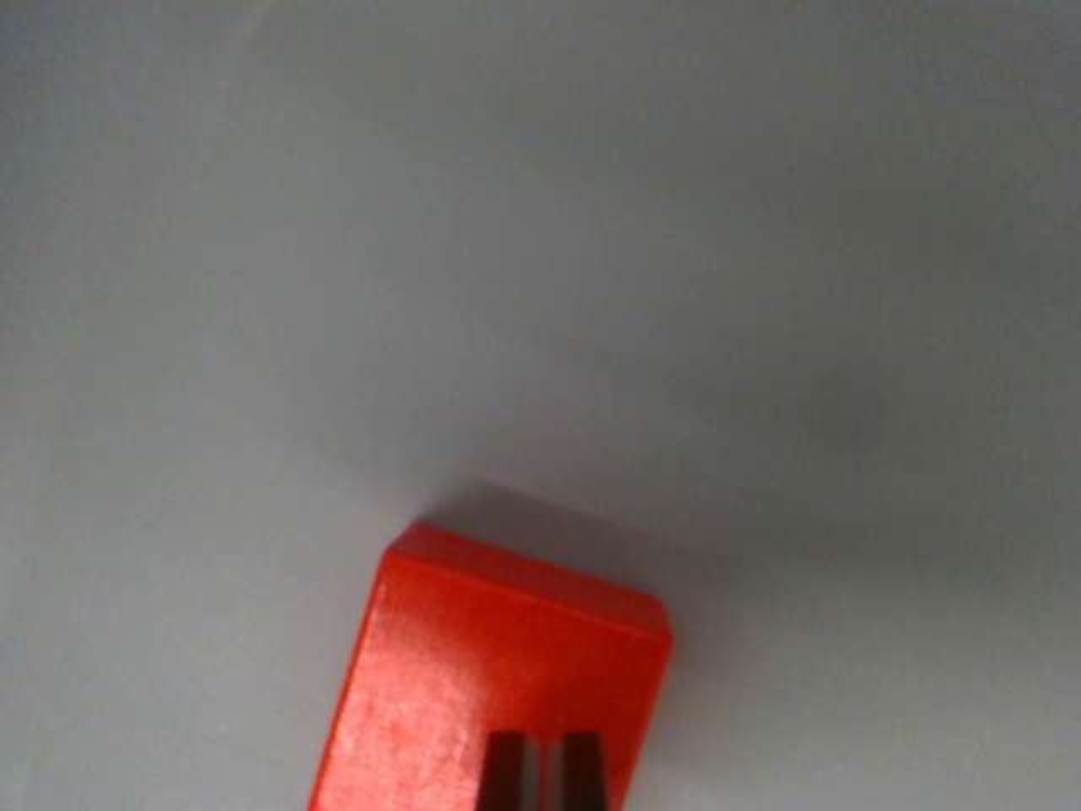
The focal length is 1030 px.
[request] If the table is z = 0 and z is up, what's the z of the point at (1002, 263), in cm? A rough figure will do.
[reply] Approximately 0 cm.
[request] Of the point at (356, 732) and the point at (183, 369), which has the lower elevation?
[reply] The point at (183, 369).
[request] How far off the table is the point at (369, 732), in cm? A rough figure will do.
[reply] Approximately 2 cm.
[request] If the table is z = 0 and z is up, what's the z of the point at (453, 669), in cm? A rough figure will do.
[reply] Approximately 2 cm.
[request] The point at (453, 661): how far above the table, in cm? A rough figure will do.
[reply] Approximately 2 cm.
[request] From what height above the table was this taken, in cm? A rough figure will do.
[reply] Approximately 17 cm.
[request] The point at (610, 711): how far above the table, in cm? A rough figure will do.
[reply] Approximately 2 cm.
